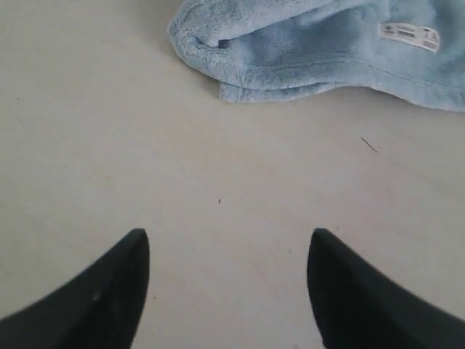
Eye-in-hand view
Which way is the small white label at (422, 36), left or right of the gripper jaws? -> right
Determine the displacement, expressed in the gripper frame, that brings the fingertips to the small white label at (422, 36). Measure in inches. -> right: 7.3, up: 2.4 and forward: 10.1
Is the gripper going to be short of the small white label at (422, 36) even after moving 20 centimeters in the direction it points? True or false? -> True.
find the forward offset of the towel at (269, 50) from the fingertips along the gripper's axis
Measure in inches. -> 10.8
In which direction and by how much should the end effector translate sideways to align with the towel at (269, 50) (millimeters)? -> right: 42
